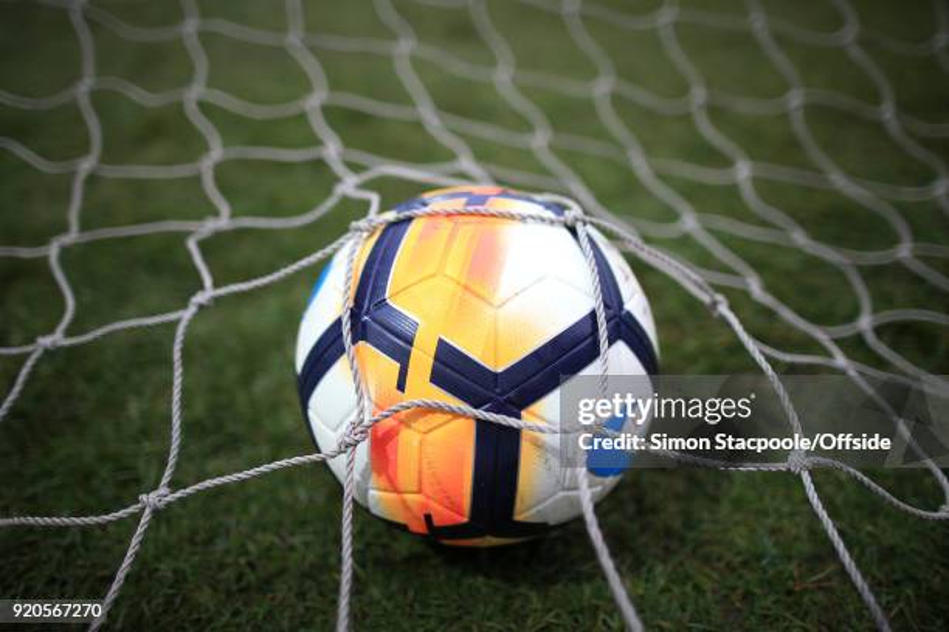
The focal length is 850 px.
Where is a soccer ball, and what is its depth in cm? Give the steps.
Location: (470, 357)
Opposite edges: (411, 530), (523, 195)
Apparent size = √((523 − 411)² + (530 − 195)²) = 353 px
True size ≈ 21.5 cm
Distance = focal length × true size ÷ apparent size = 850 × 21.5 ÷ 353 = 51.8 cm
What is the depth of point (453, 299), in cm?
51.0
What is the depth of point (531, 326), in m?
0.51
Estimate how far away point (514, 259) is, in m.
0.53
